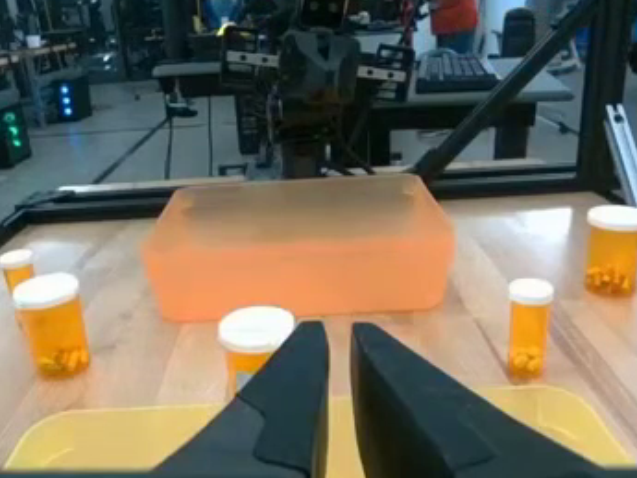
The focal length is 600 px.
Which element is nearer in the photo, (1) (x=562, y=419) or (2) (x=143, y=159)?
(1) (x=562, y=419)

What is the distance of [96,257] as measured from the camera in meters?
0.63

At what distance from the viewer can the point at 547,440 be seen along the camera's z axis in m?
0.07

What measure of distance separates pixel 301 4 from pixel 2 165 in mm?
4683

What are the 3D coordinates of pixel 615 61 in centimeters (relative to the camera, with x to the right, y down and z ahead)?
(34.0, -20.4, 70.5)

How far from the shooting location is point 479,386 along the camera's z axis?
0.39 metres

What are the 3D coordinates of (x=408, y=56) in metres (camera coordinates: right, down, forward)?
(0.085, -0.175, 0.579)

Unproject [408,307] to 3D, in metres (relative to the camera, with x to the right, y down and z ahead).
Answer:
(0.072, 0.055, 0.489)

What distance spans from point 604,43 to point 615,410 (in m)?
0.49

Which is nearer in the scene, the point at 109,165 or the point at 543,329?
the point at 543,329

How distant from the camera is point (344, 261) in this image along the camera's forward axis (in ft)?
1.54

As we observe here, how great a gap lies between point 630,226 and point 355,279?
0.709 feet

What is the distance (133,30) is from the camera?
501.2cm

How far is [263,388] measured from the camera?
77mm

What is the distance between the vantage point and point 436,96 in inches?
42.73

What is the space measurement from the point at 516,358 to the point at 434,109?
2.465 feet

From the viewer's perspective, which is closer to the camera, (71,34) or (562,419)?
(562,419)

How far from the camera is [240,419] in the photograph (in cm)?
6.8

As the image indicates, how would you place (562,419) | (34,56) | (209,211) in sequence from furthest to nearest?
(34,56), (209,211), (562,419)

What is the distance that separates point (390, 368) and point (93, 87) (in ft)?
19.10

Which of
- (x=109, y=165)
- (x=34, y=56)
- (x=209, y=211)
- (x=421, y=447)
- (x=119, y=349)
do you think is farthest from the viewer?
(x=34, y=56)

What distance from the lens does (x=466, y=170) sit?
79.5 cm

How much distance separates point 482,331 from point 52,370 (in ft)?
1.04
